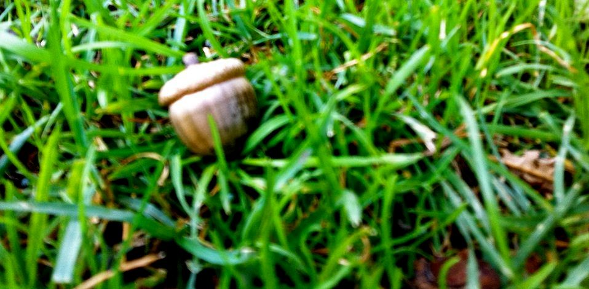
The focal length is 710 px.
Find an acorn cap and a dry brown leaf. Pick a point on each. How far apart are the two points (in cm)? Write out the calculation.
Acorn cap: at (200, 78), depth ≈ 16.6 cm
Dry brown leaf: at (533, 167), depth ≈ 16.0 cm
Gap across the image ≈ 7.8 cm
Depth gap = 16.6 - 16.0 = 0.6 cm
Straight-line distance = √(gap across the image² + depth gap²) = √(7.8² + 0.6²) = 7.8 cm
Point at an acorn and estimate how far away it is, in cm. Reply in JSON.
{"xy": [211, 100], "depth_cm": 16.4}
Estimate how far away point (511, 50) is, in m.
0.187
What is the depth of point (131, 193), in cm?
16.5
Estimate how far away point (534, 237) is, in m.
0.146
